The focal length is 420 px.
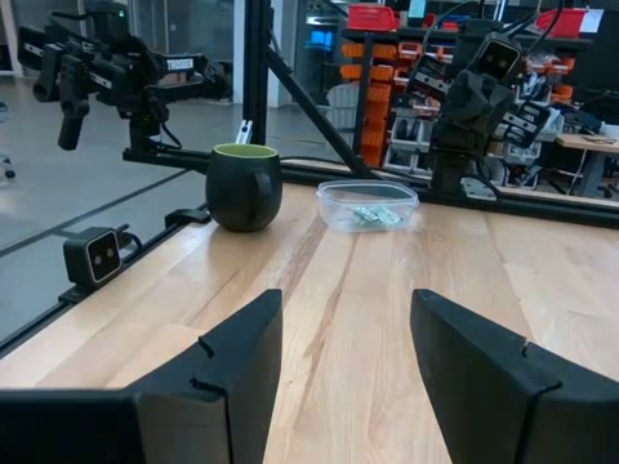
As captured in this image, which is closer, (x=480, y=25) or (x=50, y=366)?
(x=50, y=366)

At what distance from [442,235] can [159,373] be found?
578 millimetres

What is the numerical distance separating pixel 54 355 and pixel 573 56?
239.8 cm

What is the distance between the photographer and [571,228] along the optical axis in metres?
0.681

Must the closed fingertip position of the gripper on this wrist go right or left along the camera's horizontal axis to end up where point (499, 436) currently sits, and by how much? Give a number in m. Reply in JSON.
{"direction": "right", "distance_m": 0.022}

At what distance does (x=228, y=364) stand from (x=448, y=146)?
2.294 feet

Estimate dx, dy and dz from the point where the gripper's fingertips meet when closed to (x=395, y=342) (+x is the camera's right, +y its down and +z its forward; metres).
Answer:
(0.066, 0.076, 0.256)

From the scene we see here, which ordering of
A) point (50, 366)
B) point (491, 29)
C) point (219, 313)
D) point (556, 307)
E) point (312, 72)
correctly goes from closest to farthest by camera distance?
point (50, 366), point (219, 313), point (556, 307), point (491, 29), point (312, 72)

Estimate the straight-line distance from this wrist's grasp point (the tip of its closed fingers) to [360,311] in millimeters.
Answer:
303

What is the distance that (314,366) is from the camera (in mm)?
327

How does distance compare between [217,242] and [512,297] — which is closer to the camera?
[512,297]

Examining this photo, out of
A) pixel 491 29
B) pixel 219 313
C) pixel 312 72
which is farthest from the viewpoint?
pixel 312 72

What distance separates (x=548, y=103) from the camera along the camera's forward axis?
6.605ft

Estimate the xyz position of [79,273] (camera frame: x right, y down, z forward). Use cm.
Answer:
(-21.7, 3.9, 39.0)

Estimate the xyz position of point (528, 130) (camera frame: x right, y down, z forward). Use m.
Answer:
(0.282, -0.131, 0.547)

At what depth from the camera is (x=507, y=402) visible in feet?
0.213

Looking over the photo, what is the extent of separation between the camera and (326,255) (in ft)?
1.662

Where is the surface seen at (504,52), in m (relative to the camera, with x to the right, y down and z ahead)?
(0.247, -0.228, 0.535)

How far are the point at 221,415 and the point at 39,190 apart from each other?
326.3cm

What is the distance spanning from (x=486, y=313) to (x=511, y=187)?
1.639 feet

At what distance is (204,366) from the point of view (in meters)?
0.065

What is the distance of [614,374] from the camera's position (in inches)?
13.77

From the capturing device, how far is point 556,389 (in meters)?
0.059

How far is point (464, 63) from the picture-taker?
1.929ft

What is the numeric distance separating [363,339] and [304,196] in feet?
1.231

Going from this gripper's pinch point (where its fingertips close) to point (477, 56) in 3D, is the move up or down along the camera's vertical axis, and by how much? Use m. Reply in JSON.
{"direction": "up", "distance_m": 0.248}

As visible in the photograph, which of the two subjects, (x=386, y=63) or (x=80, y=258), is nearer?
(x=80, y=258)
